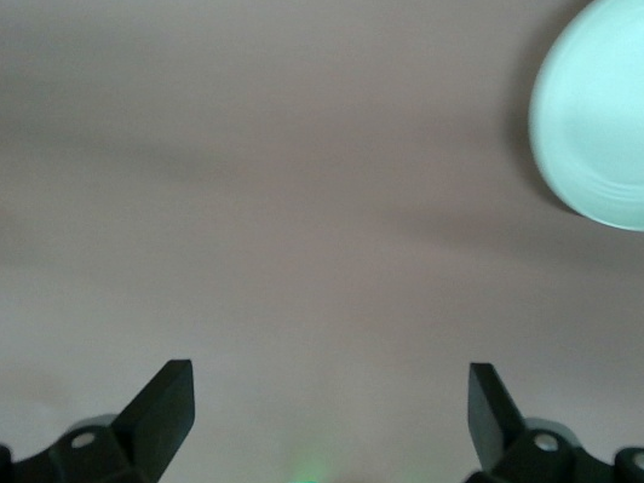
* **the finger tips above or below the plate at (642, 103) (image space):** below
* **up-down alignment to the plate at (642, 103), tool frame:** 4.7 in up
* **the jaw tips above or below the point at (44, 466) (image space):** above
